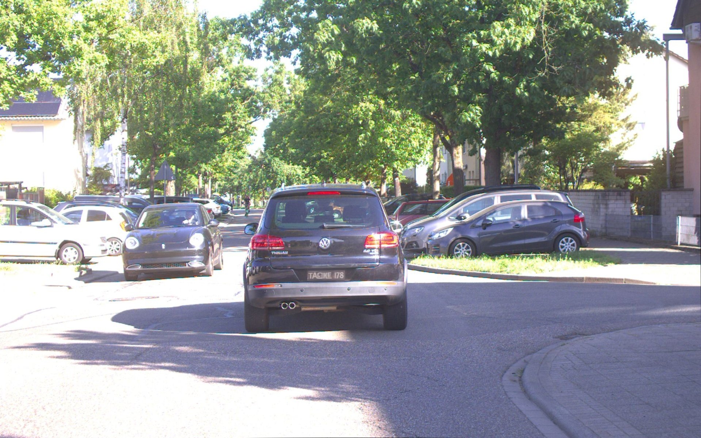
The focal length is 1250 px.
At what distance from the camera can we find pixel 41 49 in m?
28.9

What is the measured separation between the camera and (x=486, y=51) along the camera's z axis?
3411 cm

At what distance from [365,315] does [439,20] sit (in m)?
23.5

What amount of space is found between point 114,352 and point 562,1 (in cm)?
2384

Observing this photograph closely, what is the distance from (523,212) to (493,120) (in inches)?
276

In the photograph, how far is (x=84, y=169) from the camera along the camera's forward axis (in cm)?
7746

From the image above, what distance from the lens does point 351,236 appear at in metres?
13.1

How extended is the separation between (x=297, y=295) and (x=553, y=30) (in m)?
22.8

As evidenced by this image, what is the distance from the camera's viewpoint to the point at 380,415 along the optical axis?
355 inches

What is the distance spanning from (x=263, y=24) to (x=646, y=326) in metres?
27.9

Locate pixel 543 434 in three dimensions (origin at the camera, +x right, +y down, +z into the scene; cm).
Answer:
(130, 145, 833)

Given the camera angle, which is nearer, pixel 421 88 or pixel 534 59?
pixel 534 59

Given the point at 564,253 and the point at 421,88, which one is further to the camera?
the point at 421,88

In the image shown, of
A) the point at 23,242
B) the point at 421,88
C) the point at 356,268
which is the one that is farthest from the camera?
the point at 421,88

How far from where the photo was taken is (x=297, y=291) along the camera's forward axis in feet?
42.6

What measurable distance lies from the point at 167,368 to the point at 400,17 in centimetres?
3058

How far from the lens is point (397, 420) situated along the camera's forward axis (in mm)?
8769

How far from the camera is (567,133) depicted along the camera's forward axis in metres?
39.8

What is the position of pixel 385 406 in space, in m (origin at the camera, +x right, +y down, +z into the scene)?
(0.28, 1.44, 9.45)

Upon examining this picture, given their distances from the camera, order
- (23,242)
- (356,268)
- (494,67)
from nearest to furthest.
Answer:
(356,268)
(23,242)
(494,67)

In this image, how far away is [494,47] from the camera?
112 feet

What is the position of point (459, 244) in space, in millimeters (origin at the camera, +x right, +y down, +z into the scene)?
(2690, 717, 30365)

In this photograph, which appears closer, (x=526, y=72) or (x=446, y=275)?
(x=446, y=275)
